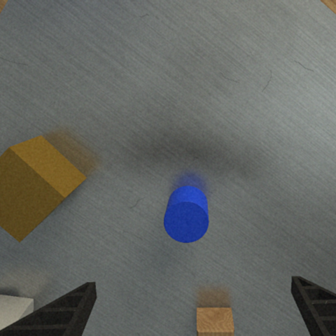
Operator: Is the block at (26, 186) beyond where the jaws end up after a 3 cm advance along their pointing direction? (Y/N)
Robot: Y.
Operator: lateral/vertical alignment correction for the cube at (215, 322)
(Unit: cm)
Robot: About 1.8 cm right and 9.2 cm down.
Operator: Which way, up or down in the wrist camera picture, should the jaws move so they point straight at the block at (26, 186)?
Robot: Up from the camera's view.
Operator: Move the end effector until it points at the cylinder — how far in each direction, sideways and vertical in cm?
Robot: Move 0.4 cm left and 0.7 cm up.
Operator: How far must you still advance to be level with the cube at (215, 322) in cm?
Robot: The cube at (215, 322) is 9.1 cm ahead.
Operator: Right or left: which way to slide the gripper toward the block at (26, 186)?
Robot: Looks like left.
Operator: Determine if the end effector, advanced 10 cm along its pointing direction, would still be short of the cylinder. (Y/N)
Robot: N.
